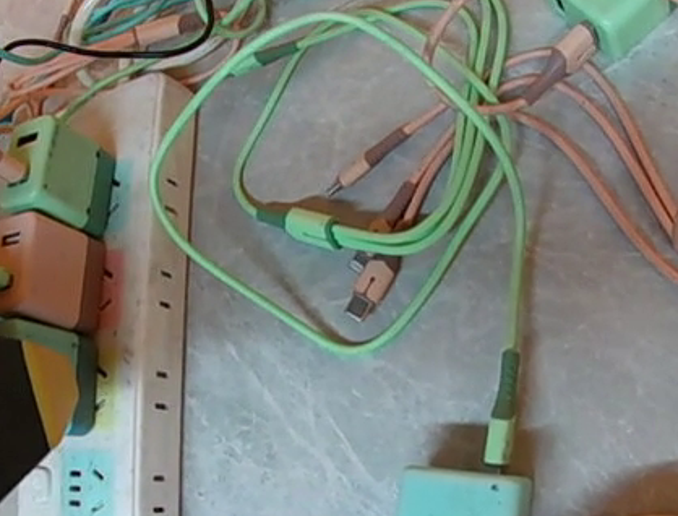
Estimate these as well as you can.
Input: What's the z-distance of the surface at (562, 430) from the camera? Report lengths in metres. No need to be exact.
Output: 0.21 m.
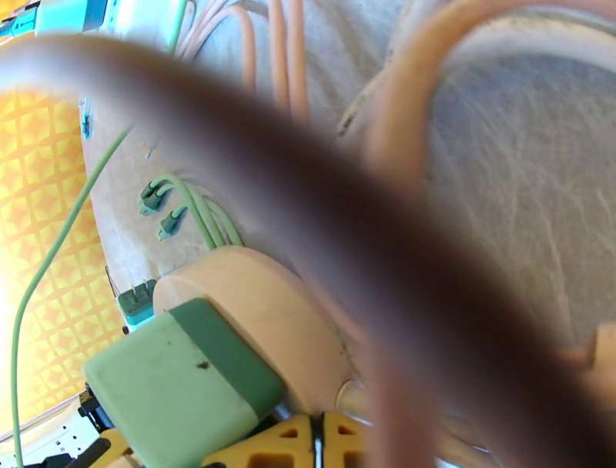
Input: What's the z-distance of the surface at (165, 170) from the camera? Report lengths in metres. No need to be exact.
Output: 0.16 m.
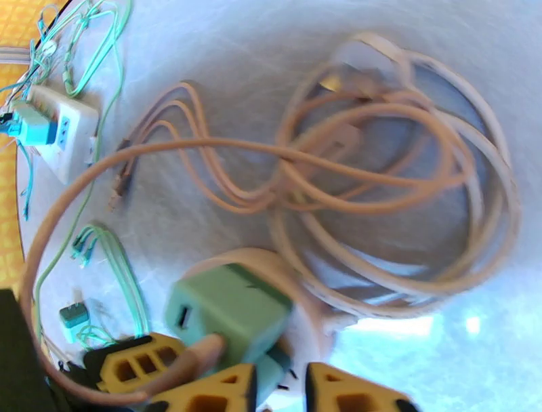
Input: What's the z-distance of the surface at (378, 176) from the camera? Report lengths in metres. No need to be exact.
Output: 0.14 m.
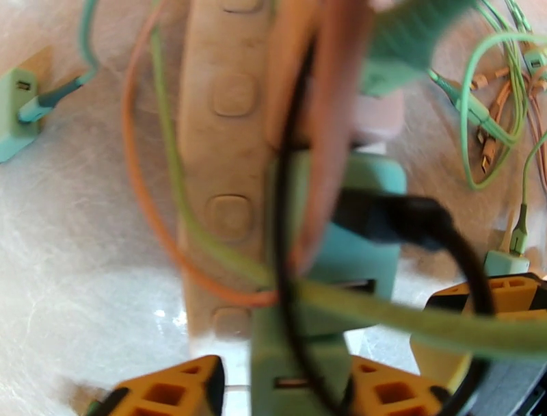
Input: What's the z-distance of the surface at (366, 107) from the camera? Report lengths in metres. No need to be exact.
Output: 0.06 m.
